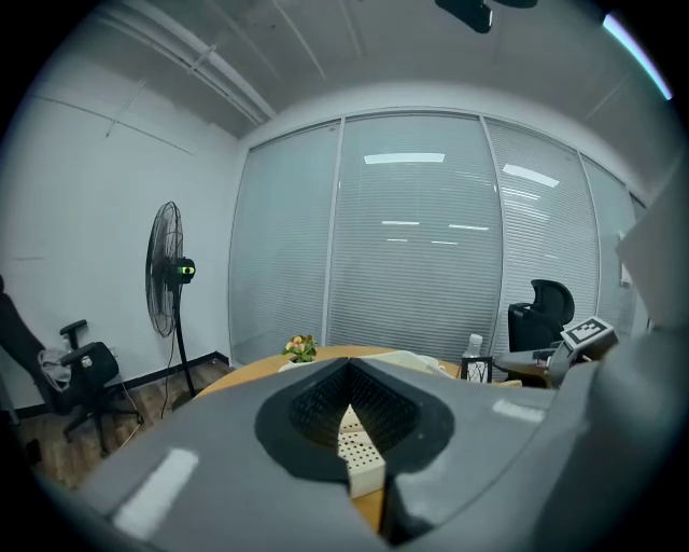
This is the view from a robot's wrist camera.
| pixel column 307, row 325 z-depth | 42.5 inches |
| pixel column 356, row 195 z distance from camera | 38.5 inches |
| pixel column 420, row 250-pixel column 315, row 132 closer to camera | Pixel column 420, row 250 |
